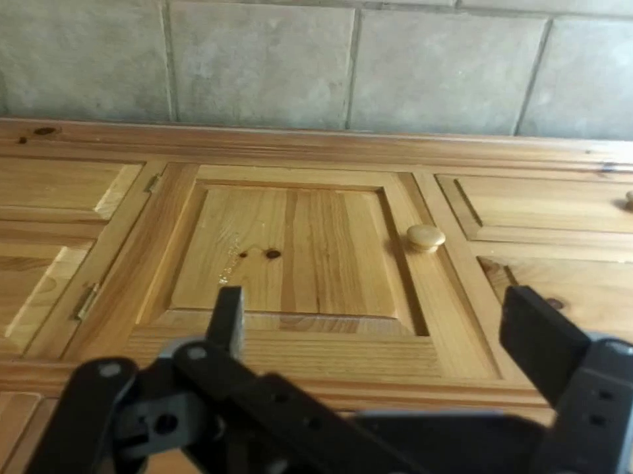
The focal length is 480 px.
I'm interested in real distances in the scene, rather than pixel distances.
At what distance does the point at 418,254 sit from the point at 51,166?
0.539 meters

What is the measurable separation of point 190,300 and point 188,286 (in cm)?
2.4

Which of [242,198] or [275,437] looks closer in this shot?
[275,437]

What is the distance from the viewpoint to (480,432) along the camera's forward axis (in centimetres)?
9.3

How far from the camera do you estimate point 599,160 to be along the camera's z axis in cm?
81.6

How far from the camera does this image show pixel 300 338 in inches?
17.49

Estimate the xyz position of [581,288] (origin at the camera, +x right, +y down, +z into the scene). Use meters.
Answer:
(0.281, 0.055, 0.537)

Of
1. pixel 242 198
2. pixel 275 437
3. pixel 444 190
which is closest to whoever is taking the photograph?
pixel 275 437

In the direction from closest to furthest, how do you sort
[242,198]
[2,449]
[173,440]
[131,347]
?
[173,440]
[2,449]
[131,347]
[242,198]

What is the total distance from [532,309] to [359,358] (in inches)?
11.75

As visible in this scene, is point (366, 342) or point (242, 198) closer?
point (366, 342)

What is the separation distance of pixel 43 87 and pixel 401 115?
623 millimetres

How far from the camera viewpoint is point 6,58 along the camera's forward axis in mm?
784

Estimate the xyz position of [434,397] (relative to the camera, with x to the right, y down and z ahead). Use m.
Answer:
(0.095, 0.130, 0.398)

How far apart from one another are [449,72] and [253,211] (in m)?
0.427

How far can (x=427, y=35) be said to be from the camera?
2.565 feet

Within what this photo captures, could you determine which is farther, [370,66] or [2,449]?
[370,66]

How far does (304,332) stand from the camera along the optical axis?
1.481 ft

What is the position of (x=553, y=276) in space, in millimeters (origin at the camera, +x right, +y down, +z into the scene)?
(260, 44, 553)

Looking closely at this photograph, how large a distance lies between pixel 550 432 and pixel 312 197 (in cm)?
59.7

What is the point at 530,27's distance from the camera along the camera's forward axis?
78.3cm

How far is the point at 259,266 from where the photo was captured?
0.532 m

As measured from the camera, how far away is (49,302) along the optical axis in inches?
17.95
